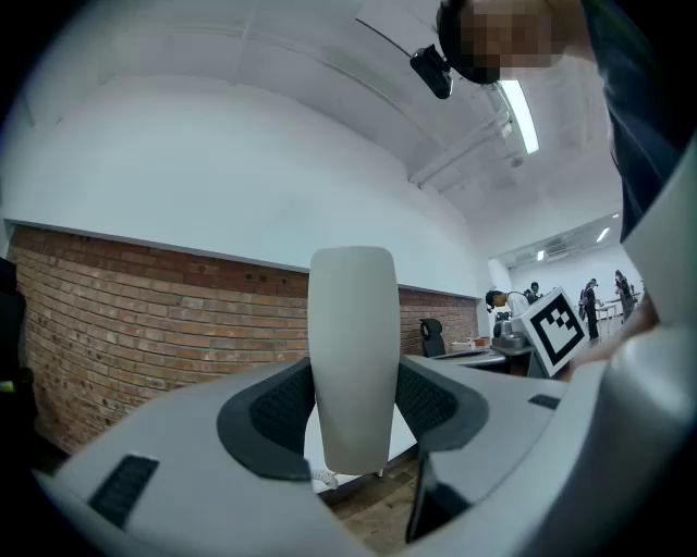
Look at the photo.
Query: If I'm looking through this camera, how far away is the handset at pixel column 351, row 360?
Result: Its depth is about 7.6 cm.
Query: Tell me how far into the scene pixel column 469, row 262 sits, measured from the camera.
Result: 225.0 cm or so.
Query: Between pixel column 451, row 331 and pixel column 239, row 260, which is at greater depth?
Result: The farther one is pixel column 451, row 331.
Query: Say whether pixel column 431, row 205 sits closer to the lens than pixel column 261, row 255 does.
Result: no
